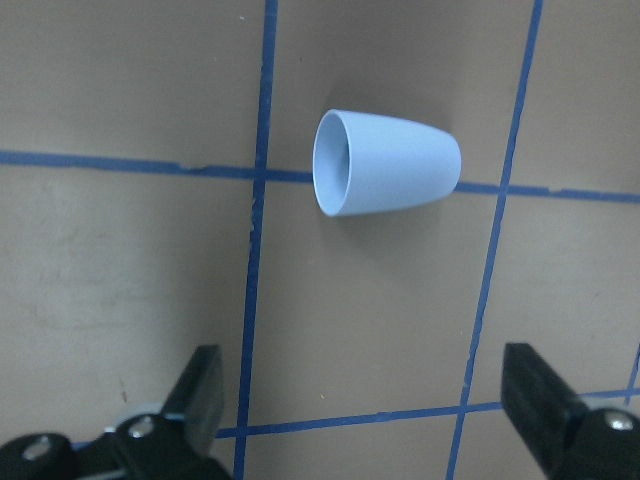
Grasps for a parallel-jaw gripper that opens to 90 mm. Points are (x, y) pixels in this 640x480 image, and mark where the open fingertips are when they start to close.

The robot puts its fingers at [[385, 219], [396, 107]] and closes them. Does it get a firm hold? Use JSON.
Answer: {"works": true}

